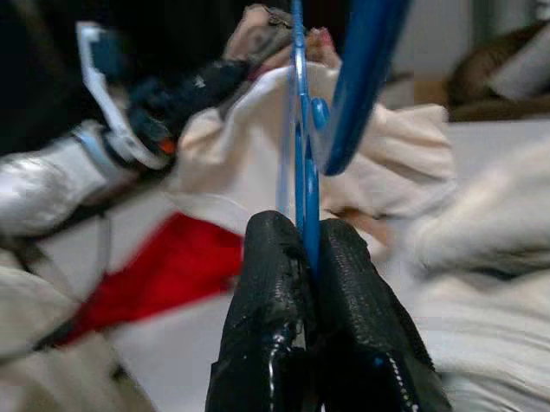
Work out how far the point at (96,27) is from the camera's viewpoint. Answer in cm. Format: JSON
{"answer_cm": 26.5}
Compared with the point at (45,190), is the point at (289,303) farther from the camera? Format: JSON
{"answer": false}
Next, the distance between the point at (96,27) and the point at (289,303). Answer in cm. Format: JSON
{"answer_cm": 29.2}
